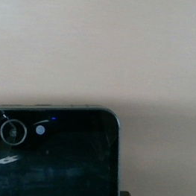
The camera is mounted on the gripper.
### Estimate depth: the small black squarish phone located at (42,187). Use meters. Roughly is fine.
0.13

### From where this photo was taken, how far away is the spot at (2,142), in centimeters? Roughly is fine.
13

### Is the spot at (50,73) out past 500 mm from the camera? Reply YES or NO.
NO

